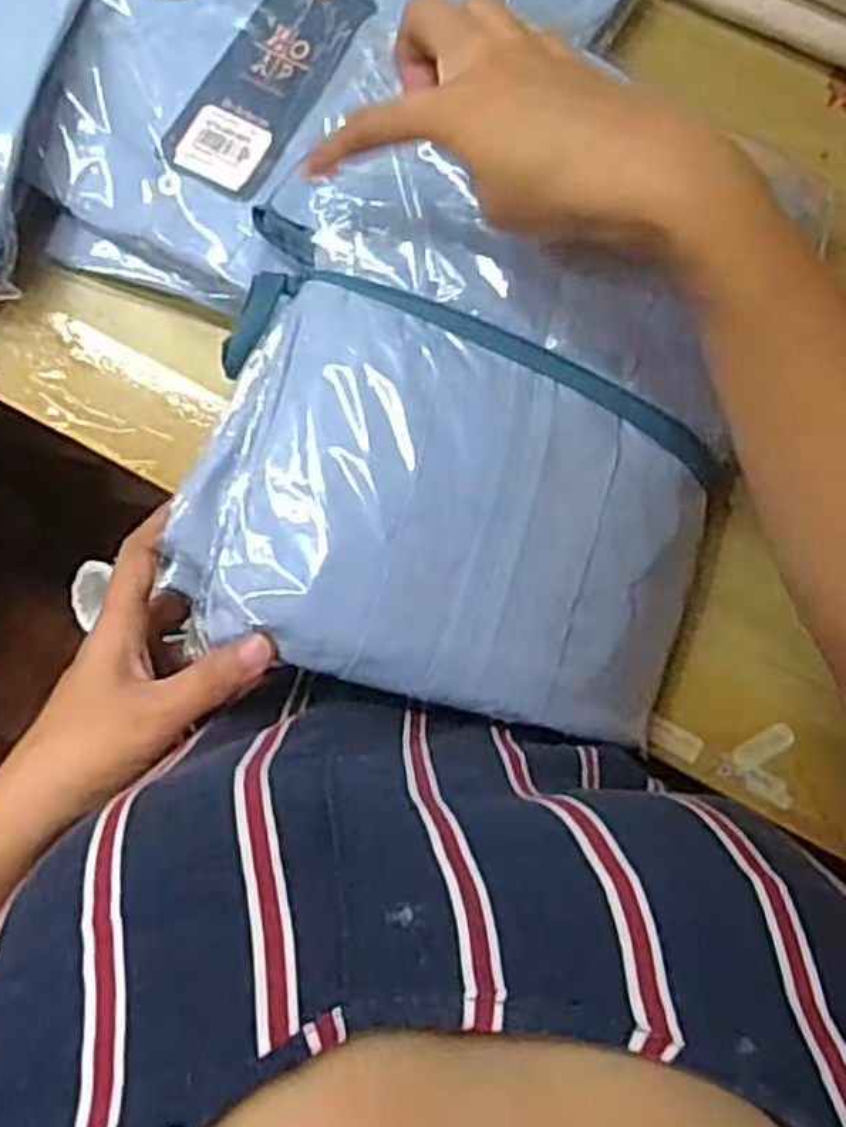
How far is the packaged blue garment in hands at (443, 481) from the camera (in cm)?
38.0
